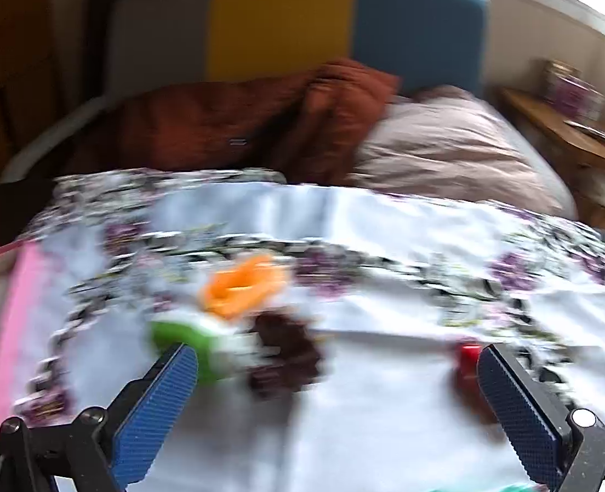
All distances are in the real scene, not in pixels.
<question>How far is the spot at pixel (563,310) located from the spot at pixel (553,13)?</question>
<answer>I get 49.1 in.</answer>
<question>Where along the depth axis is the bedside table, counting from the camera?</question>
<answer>It's about 26.2 in away.</answer>
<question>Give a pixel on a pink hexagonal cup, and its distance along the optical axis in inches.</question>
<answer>The camera can't see the pink hexagonal cup from here.</answer>
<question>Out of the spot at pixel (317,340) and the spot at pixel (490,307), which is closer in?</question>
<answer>The spot at pixel (317,340) is in front.</answer>
